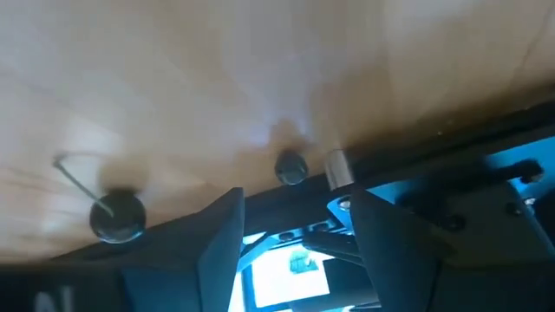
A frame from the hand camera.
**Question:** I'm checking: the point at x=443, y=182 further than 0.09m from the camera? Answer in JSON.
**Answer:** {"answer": true}

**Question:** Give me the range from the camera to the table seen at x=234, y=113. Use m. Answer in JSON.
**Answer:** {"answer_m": 0.096}

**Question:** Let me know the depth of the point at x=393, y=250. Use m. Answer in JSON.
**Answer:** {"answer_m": 0.073}

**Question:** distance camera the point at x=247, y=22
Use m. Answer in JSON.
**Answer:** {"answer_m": 0.067}

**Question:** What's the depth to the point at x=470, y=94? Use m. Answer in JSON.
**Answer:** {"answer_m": 0.107}

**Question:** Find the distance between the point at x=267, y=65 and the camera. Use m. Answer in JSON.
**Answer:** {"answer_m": 0.080}

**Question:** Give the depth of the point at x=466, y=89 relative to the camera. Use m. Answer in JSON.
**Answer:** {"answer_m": 0.103}

